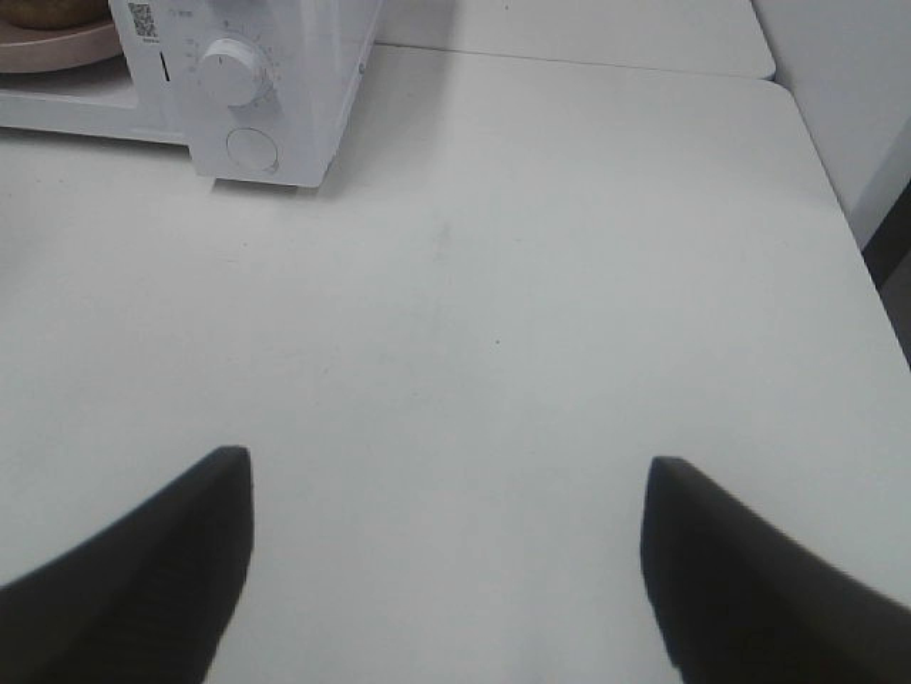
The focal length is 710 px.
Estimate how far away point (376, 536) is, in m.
0.36
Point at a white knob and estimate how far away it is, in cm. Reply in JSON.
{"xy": [232, 67], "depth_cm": 42.7}
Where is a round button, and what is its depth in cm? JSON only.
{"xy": [251, 148], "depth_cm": 48.7}
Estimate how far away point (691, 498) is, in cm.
10.5
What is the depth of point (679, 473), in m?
0.11
